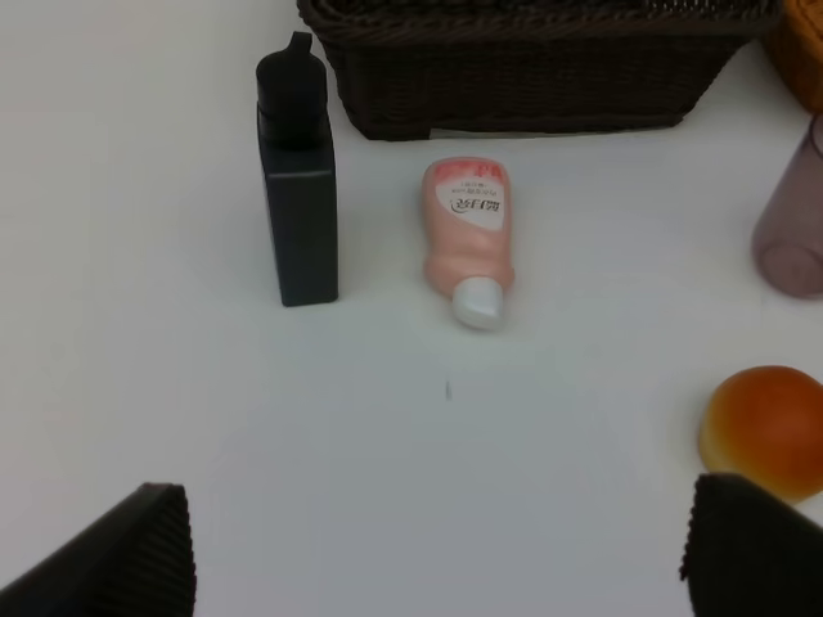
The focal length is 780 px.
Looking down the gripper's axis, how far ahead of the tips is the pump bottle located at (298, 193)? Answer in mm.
266
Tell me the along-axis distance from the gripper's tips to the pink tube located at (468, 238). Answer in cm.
32.4
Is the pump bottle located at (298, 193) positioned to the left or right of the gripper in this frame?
left
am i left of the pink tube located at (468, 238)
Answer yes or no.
yes
